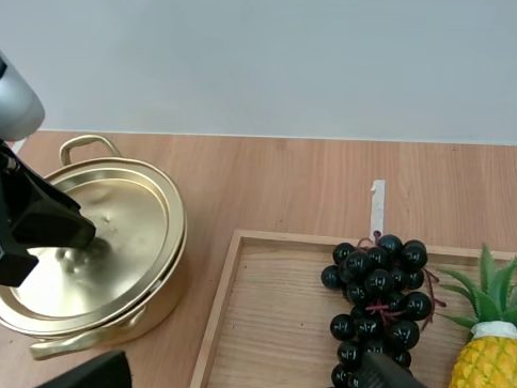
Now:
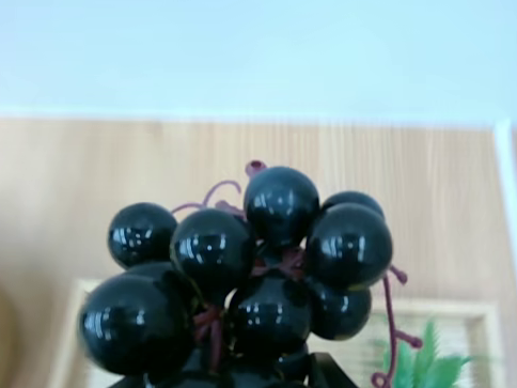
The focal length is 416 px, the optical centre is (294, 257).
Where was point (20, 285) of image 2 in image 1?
hidden
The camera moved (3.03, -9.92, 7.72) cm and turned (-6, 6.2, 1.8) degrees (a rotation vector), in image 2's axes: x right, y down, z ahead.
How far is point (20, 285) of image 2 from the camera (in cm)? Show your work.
In image 1: hidden, so can't triangulate
Depth: about 33.1 cm
